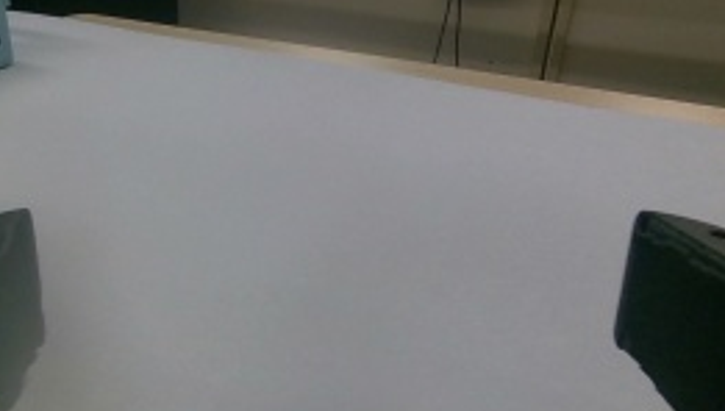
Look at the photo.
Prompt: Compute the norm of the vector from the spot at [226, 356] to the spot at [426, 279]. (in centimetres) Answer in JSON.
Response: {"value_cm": 8.6}

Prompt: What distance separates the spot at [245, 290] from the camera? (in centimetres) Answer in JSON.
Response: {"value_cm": 23.2}

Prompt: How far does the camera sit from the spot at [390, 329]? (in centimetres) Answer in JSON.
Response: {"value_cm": 21.9}

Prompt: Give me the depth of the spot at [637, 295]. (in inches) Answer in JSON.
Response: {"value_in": 3.6}

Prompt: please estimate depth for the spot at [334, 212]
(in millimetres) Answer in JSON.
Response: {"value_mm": 284}

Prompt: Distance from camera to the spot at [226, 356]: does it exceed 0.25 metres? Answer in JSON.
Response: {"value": false}

